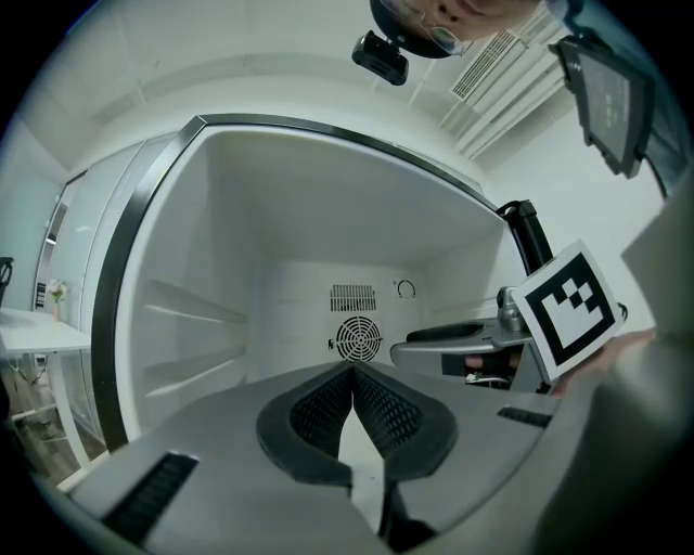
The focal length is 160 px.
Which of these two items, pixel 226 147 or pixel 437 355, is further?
pixel 437 355

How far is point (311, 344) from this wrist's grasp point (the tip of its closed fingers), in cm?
15.8

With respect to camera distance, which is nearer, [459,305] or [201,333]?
[201,333]

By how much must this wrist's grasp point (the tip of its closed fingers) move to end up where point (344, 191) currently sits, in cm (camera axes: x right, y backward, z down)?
(-1.3, -3.3, -13.5)

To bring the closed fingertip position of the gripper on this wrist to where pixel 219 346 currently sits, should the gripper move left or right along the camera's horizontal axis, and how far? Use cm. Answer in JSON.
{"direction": "left", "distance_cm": 13.0}

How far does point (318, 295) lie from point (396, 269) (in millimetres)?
174

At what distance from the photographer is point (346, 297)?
0.286 metres

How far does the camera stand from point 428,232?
0.698 feet

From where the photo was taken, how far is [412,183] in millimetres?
136

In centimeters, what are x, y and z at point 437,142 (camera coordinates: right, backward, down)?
(91.2, -130.1, -141.6)

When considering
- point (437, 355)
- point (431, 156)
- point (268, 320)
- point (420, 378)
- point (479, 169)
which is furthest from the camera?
point (479, 169)

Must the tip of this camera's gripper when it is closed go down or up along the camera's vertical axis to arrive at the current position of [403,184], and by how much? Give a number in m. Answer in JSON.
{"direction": "up", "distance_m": 0.140}

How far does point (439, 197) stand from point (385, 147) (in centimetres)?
7.8

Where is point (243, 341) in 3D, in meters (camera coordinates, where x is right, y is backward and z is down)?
(-0.139, -0.184, 0.084)

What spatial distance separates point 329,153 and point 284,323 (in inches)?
9.01

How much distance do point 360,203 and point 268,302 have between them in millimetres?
198

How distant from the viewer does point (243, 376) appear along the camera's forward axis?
0.565 ft

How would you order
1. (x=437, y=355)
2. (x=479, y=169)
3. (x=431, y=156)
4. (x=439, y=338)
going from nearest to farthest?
1. (x=437, y=355)
2. (x=439, y=338)
3. (x=431, y=156)
4. (x=479, y=169)

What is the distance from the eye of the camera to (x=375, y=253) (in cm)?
26.5

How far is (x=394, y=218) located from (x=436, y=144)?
1885 mm

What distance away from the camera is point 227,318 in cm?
14.2

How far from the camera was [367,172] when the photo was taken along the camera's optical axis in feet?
0.409

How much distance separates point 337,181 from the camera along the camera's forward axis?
13.2 cm

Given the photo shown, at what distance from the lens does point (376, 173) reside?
0.126 metres

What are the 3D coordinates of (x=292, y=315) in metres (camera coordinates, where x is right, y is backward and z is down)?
(-0.091, -0.246, 0.060)

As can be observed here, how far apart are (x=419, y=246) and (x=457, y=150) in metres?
2.084

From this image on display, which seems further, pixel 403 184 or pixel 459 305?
pixel 459 305
